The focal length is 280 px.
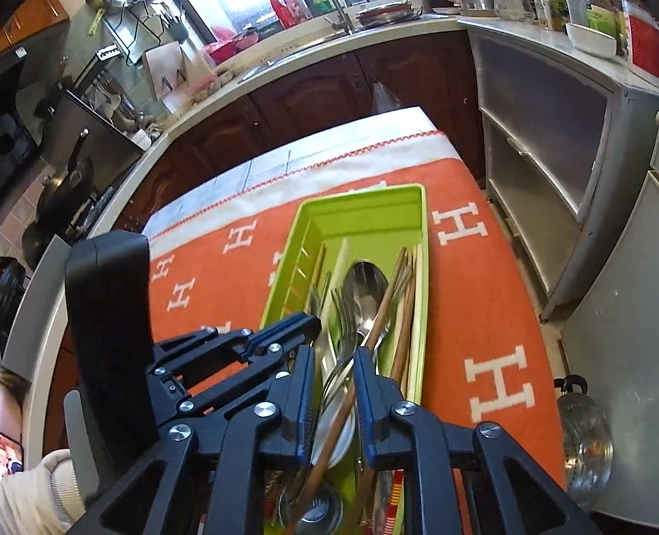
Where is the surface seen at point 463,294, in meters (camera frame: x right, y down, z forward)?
(0.114, 0.022, 0.218)

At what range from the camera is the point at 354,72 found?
0.774 metres

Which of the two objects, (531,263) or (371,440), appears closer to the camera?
(371,440)

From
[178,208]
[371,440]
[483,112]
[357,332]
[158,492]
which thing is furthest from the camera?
[483,112]

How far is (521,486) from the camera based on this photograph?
0.042 m

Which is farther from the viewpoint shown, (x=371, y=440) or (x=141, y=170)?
(x=141, y=170)

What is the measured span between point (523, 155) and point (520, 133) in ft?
0.192

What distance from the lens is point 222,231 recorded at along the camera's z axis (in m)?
0.412

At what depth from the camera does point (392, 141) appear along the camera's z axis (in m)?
0.391

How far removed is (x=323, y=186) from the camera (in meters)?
0.380

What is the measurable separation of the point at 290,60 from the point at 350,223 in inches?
31.02

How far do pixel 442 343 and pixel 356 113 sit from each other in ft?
3.045

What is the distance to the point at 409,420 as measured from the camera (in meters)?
0.068

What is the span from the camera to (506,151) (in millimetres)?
665

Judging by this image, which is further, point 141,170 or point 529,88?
point 141,170

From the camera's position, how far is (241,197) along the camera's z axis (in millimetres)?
452

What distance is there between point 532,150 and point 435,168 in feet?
1.426

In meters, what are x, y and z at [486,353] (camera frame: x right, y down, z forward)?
(0.121, 0.064, 0.183)

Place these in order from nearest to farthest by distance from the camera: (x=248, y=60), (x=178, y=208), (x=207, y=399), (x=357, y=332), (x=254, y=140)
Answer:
(x=207, y=399) < (x=357, y=332) < (x=178, y=208) < (x=254, y=140) < (x=248, y=60)

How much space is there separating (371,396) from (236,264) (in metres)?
0.304

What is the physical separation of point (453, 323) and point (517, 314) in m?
0.057

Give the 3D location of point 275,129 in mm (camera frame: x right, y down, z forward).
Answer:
(-197, -516, 935)

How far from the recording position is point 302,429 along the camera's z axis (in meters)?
0.071
